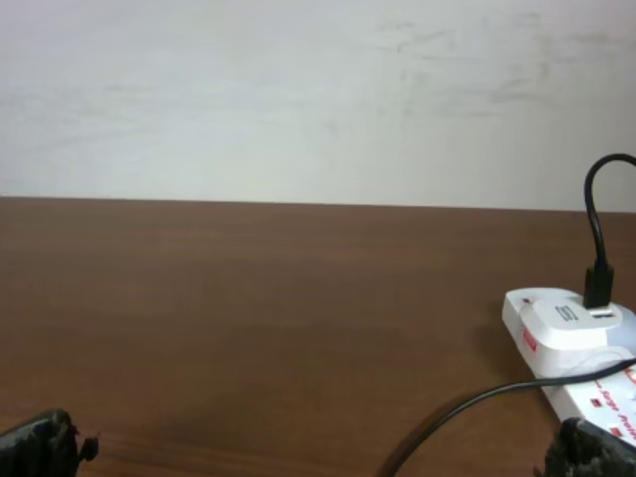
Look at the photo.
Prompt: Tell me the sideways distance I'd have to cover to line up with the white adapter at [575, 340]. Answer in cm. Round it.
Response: 16 right

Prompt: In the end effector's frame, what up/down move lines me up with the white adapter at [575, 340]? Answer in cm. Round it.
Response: 10 down

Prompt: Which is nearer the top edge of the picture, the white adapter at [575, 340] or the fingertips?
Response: the white adapter at [575, 340]

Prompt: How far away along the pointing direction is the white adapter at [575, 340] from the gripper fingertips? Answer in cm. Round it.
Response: 19

